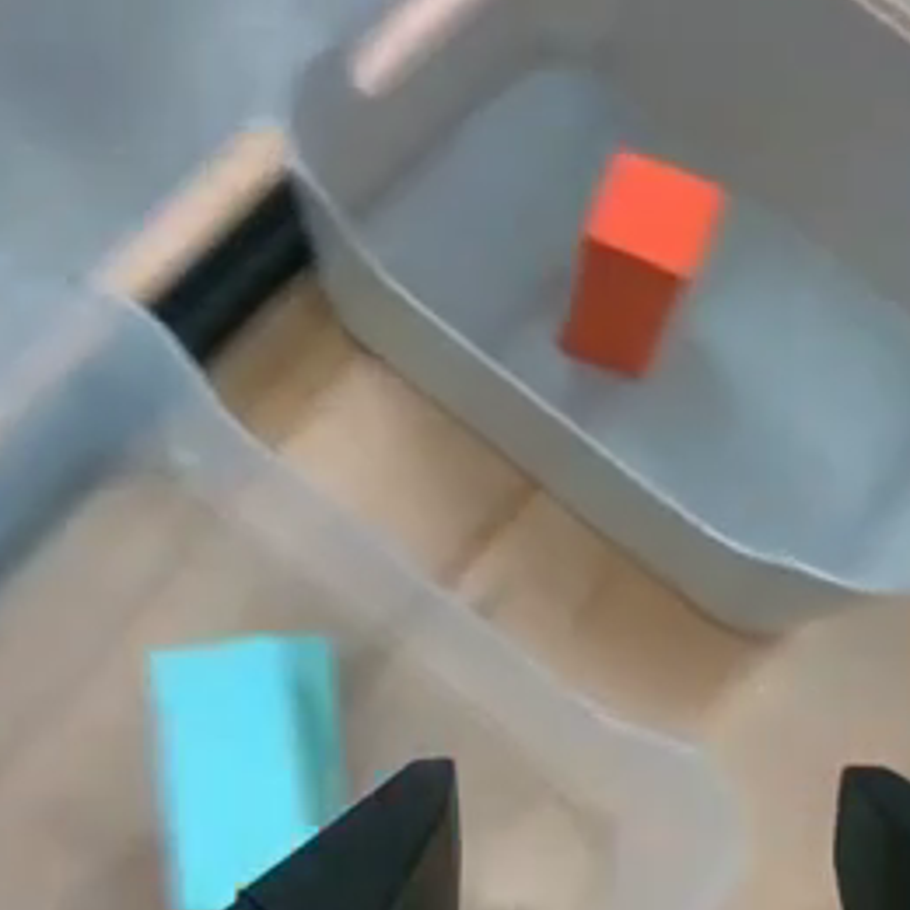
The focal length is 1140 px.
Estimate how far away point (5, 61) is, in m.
0.340
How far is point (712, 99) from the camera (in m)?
0.346
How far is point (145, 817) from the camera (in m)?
0.291
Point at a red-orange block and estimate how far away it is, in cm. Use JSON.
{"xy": [659, 208], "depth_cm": 28.8}
